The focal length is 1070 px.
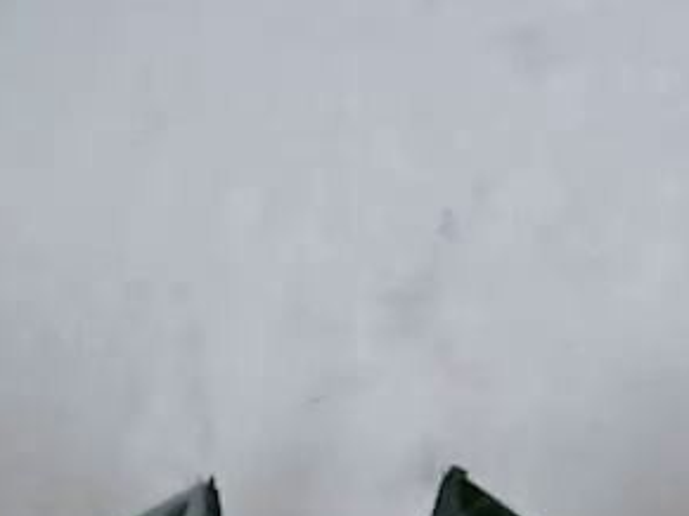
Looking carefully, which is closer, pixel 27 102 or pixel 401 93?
pixel 401 93

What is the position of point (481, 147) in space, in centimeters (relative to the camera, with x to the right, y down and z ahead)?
(2.5, -2.0, 20.2)

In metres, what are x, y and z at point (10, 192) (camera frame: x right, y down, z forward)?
(-0.071, -0.014, 0.227)

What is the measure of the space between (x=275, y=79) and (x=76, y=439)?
84 mm

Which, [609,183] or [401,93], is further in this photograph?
[401,93]

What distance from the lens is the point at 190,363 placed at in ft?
0.639

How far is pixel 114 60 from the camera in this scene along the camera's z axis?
0.238 metres

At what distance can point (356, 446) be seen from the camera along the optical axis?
179 mm

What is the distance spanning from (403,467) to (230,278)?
2.02 inches

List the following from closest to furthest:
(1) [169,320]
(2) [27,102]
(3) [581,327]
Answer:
(3) [581,327] < (1) [169,320] < (2) [27,102]

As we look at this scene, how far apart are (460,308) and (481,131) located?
3.7 cm

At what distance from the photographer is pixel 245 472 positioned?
0.595 feet

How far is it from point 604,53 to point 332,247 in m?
0.062

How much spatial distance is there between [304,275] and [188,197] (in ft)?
0.107

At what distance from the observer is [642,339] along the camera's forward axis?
6.94 inches

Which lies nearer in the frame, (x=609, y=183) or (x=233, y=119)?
(x=609, y=183)

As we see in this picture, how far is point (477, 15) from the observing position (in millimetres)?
218

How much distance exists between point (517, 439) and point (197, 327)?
6.3cm

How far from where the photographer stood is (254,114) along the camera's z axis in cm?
22.0

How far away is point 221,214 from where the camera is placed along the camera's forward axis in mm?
210

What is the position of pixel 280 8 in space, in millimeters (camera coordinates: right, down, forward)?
(-14, -53, 233)

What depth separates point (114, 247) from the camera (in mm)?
213

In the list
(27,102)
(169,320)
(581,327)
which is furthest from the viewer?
(27,102)
